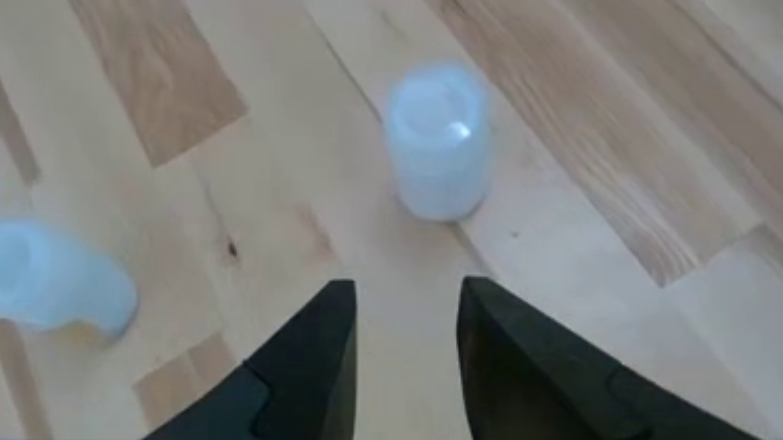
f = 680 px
Q1. Determine whether the small translucent pale bluish-white bottle near <436, 128> is wider than 0.6 in.
A1. yes

